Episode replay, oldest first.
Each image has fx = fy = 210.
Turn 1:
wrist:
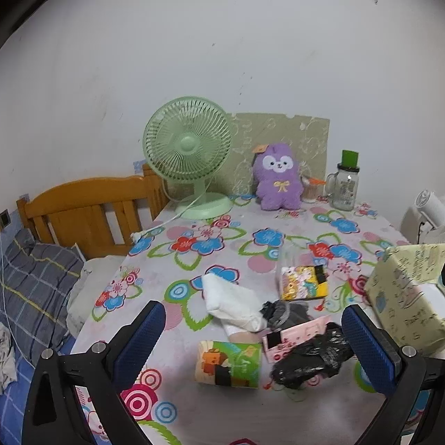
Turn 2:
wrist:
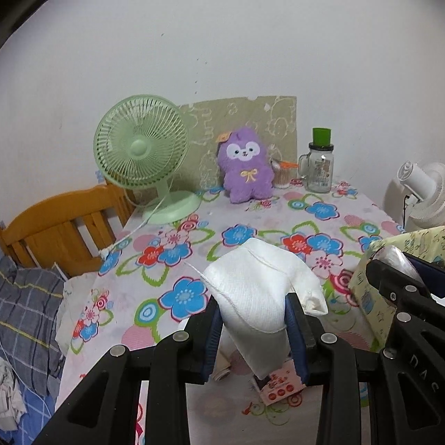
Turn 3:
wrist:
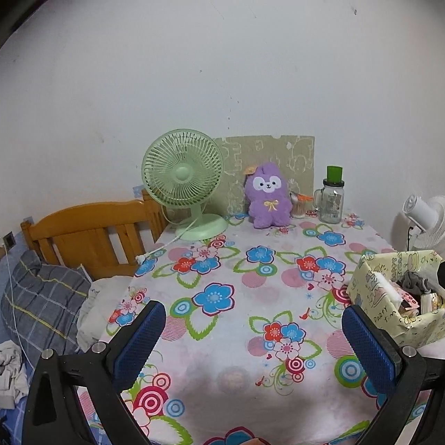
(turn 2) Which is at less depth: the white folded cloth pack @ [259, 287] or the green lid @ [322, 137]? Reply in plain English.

The white folded cloth pack, I think.

